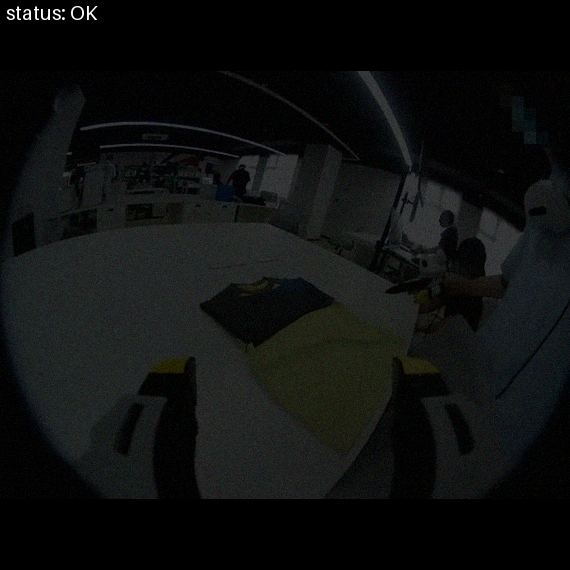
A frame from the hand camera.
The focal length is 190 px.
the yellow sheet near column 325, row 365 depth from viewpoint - 312 mm
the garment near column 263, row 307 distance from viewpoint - 416 mm
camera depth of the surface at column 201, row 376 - 228 mm
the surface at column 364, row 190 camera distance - 4362 mm
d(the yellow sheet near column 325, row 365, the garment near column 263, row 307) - 188 mm
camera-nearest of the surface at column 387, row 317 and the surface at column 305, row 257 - The surface at column 387, row 317
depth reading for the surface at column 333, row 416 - 220 mm
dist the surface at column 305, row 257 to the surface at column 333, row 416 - 711 mm
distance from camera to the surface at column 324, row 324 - 424 mm
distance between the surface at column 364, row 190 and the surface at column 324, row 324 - 5033 mm
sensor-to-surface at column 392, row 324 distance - 506 mm
